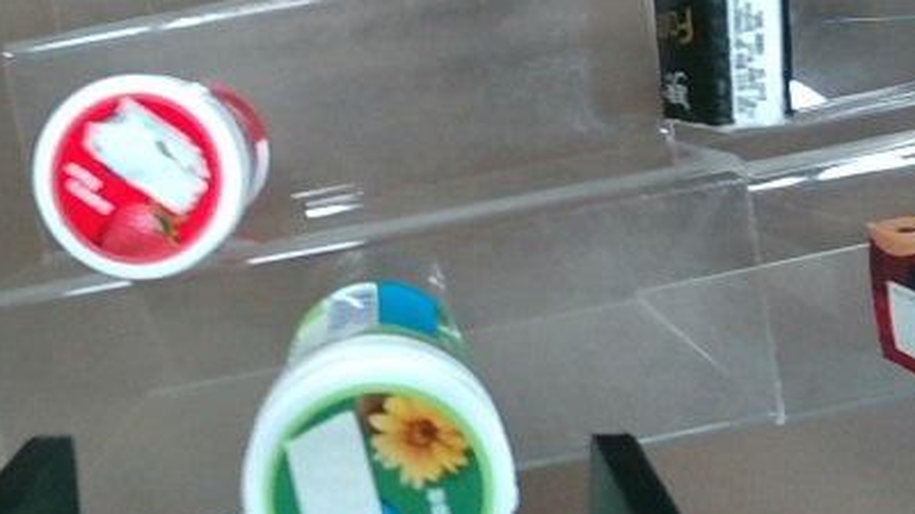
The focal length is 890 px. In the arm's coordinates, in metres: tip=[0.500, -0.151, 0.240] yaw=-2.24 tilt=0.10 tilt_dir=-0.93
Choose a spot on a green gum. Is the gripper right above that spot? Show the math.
Green gum: at (383, 462)
Where the gripper would land: (341, 414)
Gap right in the picture ≈ 0.008 m
Gap up in the picture ≈ -0.010 m
Picture right, in the arm's axes = (cos(yaw), sin(yaw)) = (cos(-2.24), sin(-2.24)) = (-0.620, -0.784)
Picture up, in the arm's axes = (-sin(yaw), cos(yaw)) = (0.784, -0.620)
Move = gap right · picture right + gap up · picture up = 0.008 · (-0.620, -0.784) + (-0.010) · (0.784, -0.620) = (-0.013, 0.000) m
Target = tip + move = (0.500, -0.151) + (-0.013, 0.000) = (0.487, -0.151) m
Distance to move = √((-0.013)² + 0.000²) = 0.013 m
Lined up (within 0.02 m)? 0.013 < 0.02, so yes
